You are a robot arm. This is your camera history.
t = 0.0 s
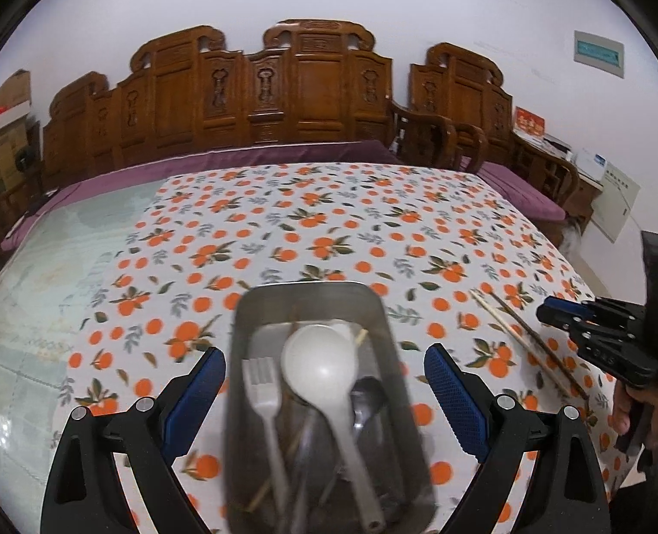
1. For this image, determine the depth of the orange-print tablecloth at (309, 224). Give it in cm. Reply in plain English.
39.9 cm or so.
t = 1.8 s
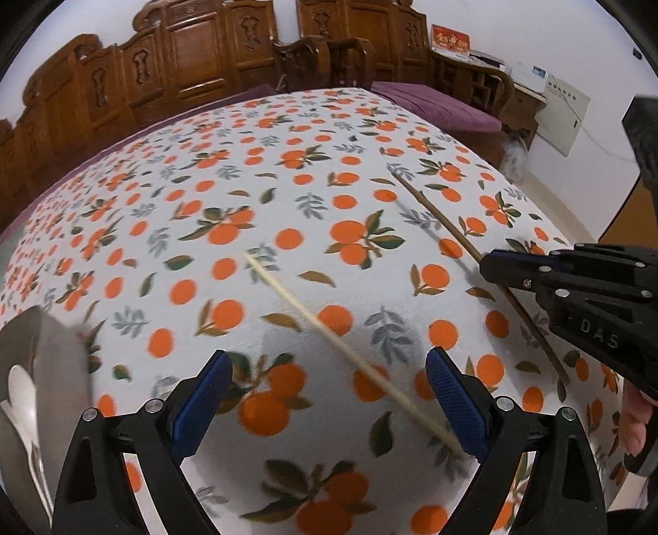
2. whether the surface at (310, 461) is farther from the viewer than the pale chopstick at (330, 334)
nope
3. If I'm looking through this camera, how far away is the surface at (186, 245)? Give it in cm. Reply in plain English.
It's 18.9 cm away.
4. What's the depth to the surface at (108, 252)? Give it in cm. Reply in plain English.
I'd say 18.9 cm.
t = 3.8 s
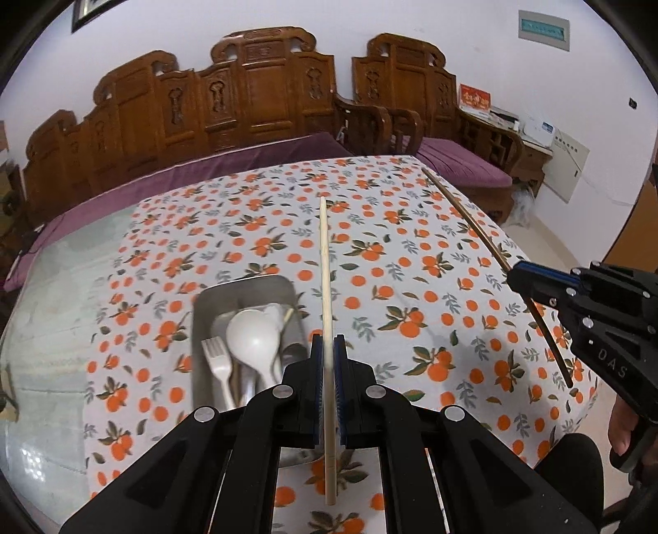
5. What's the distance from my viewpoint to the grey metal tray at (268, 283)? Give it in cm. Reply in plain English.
Maybe 30.2 cm.
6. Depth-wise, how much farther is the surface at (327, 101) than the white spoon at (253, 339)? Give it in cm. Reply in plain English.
Something like 80.3 cm.
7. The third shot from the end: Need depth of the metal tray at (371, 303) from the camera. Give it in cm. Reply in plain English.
Around 23.2 cm.
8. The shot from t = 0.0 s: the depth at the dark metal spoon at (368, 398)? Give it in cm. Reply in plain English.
20.1 cm, roughly.
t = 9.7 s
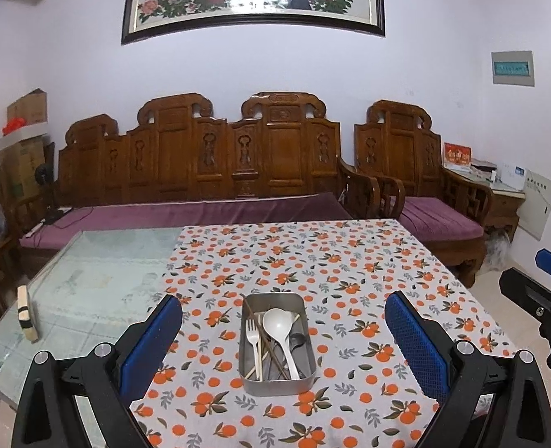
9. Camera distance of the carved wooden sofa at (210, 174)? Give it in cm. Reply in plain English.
Around 151.4 cm.
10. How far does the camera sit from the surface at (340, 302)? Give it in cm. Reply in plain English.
That's 55.8 cm.
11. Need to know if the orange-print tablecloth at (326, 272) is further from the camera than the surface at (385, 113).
nope
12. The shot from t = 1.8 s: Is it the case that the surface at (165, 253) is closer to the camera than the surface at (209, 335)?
nope
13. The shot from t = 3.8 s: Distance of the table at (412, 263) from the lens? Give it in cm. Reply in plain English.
Looks like 38.9 cm.
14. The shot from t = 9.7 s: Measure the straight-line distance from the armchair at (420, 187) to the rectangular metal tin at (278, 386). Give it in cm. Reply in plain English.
Best guess: 168.1 cm.
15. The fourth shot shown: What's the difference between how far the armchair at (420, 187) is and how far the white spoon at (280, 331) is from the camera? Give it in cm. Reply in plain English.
Looks like 112.3 cm.
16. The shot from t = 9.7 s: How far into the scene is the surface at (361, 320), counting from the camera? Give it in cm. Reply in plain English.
Estimated at 49.8 cm.
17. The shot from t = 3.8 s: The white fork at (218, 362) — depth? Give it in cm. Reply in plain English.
Depth: 24.8 cm.
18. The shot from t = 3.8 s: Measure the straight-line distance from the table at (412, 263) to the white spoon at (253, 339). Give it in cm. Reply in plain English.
About 26.6 cm apart.
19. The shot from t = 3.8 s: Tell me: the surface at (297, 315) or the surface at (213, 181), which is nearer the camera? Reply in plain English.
the surface at (297, 315)
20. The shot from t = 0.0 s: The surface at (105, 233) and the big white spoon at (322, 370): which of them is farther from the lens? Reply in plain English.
My answer is the surface at (105, 233).
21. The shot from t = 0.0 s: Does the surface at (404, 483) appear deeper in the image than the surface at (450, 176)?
nope
